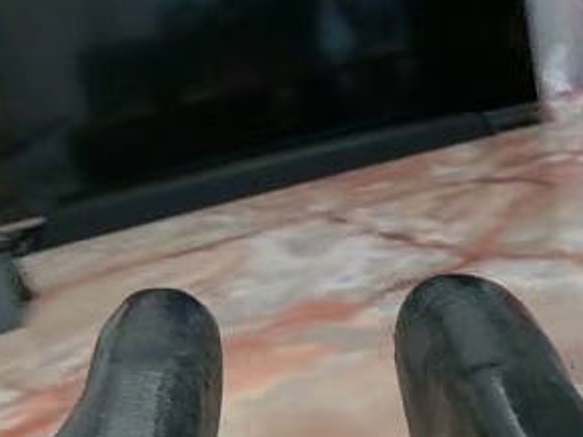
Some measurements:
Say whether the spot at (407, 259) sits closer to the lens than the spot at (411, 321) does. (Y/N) N
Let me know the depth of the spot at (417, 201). 741 millimetres
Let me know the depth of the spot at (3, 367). 598 millimetres
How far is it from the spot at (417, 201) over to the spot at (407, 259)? 145 millimetres
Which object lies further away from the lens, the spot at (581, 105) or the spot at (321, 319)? The spot at (581, 105)
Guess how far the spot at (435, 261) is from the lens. 592 millimetres
